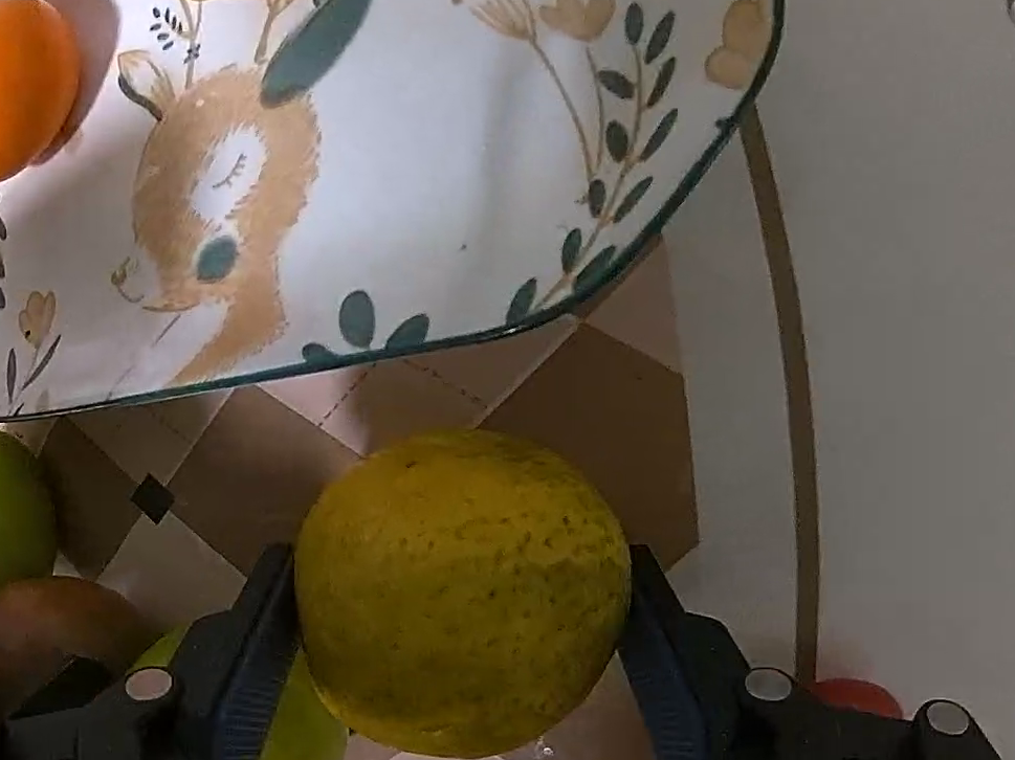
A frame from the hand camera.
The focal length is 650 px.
<question>Before I do anything, I need to know how wide the speckled yellow-green citrus fruit at x=462, y=571 is.
A: 2.0 inches
B: 0.6 inches
C: 1.1 inches</question>
<answer>A: 2.0 inches</answer>
<question>Which would the camera see as farther away: the smaller green apple at x=305, y=736 or the speckled yellow-green citrus fruit at x=462, y=571?
A: the smaller green apple
B: the speckled yellow-green citrus fruit</question>
<answer>A: the smaller green apple</answer>
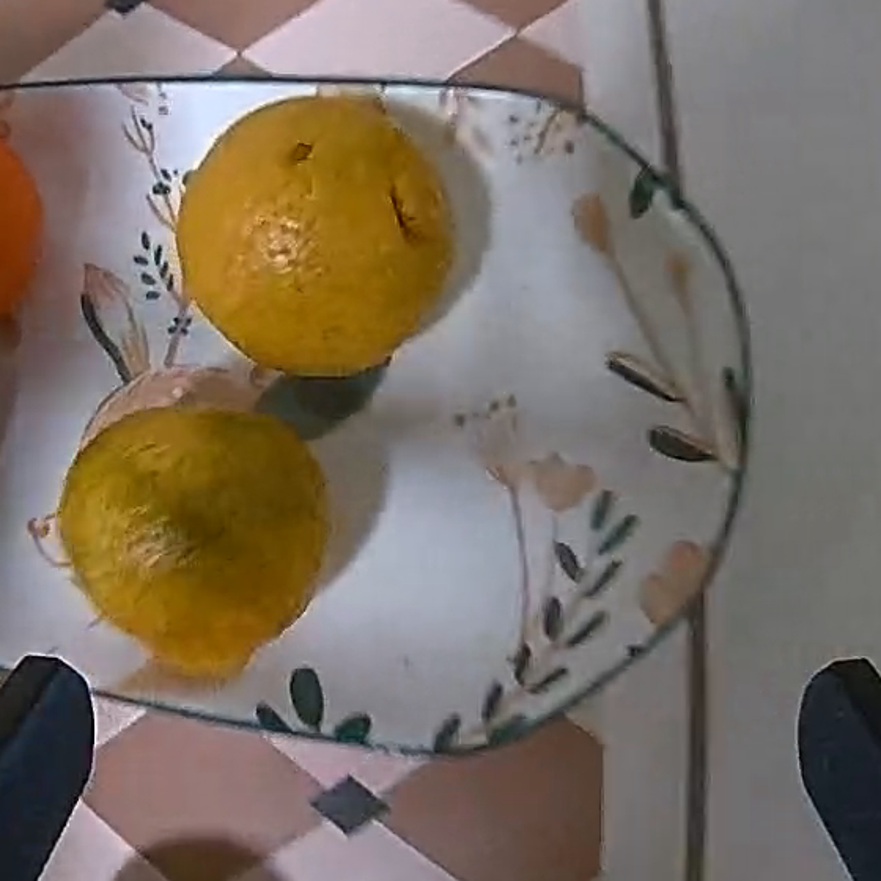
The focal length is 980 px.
<question>Before I do anything, I need to know how wide the yellow fruit at x=312, y=217 is.
A: 5.2 inches
B: 1.6 inches
C: 2.4 inches
D: 3.5 inches</question>
<answer>C: 2.4 inches</answer>
